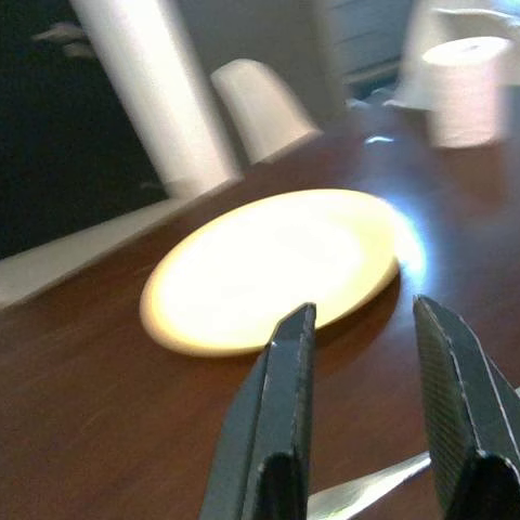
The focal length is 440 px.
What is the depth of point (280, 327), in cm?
9.4
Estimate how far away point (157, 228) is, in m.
0.496
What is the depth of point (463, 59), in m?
0.425
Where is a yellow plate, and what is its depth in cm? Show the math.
Location: (319, 246)
Edge pixels: (141, 318), (394, 225)
Size in the image = sqrt((394 - 141)^2 + (318 - 225)^2) = 270 px
Physical size ≈ 21.5 cm
Depth = focal length * physical size / size in the image = 440 * 21.5 / 270 = 35.0 cm
